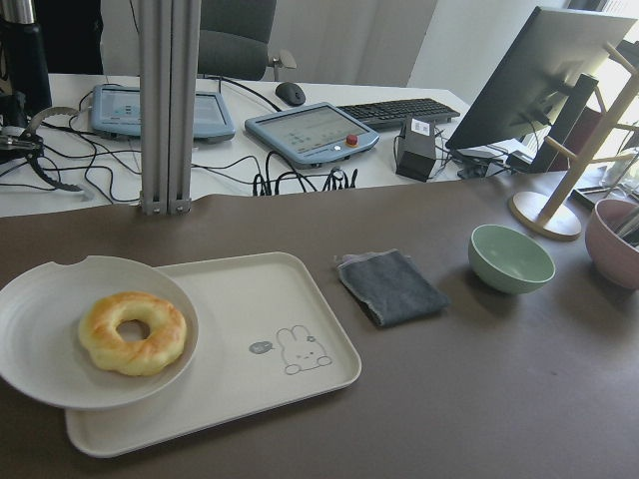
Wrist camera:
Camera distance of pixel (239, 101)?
About 50.7 inches from the camera.
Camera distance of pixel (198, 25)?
About 21.5 inches from the camera.
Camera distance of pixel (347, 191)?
About 34.9 inches from the camera.
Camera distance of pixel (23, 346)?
About 18.0 inches from the camera.
